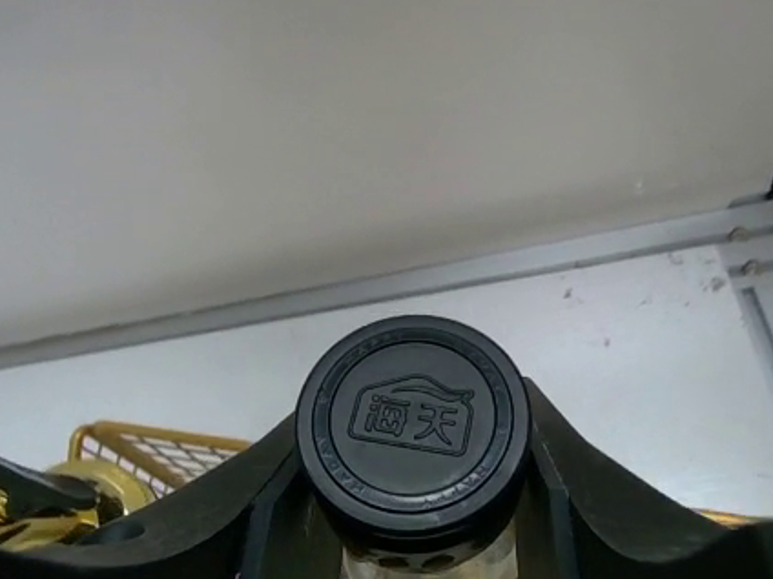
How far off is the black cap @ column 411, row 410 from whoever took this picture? The black cap @ column 411, row 410 appears at a camera distance of 10.8 centimeters.
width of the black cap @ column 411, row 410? The width of the black cap @ column 411, row 410 is 3.3 centimeters.
